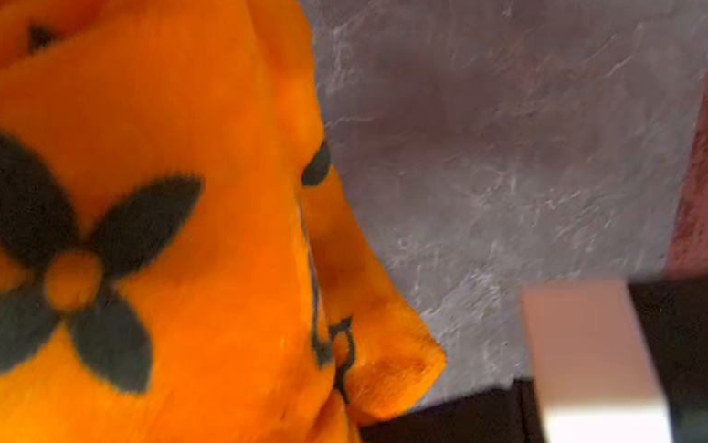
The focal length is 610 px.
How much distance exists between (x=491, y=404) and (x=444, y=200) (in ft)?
0.574

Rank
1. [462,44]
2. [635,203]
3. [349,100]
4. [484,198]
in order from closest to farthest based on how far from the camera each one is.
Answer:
[349,100]
[462,44]
[484,198]
[635,203]

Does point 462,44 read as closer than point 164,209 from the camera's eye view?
No

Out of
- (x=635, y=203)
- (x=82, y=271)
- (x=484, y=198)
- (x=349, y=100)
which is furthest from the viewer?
(x=635, y=203)

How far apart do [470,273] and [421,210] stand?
74 mm

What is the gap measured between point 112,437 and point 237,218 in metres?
0.049

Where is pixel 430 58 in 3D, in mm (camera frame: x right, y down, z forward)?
(37, -81, 338)

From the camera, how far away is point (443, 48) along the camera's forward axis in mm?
344

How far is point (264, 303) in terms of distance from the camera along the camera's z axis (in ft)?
0.428

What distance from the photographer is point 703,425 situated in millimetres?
127

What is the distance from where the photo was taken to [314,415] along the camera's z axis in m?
0.146

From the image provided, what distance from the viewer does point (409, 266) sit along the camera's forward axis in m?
0.363

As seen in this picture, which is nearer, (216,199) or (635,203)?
(216,199)

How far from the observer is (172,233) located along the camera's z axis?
0.120 meters

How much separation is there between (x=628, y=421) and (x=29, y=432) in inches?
4.38

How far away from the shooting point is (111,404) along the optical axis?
0.120 metres

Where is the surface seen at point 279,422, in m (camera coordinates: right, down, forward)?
(-0.017, 0.041, 0.140)

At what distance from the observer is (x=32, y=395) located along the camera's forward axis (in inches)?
4.40

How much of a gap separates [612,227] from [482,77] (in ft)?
0.804

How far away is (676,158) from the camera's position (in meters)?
0.655

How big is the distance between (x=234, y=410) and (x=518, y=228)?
344 millimetres

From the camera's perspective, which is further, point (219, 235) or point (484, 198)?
point (484, 198)

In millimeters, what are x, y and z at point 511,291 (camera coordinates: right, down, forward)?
(99, 43, 463)
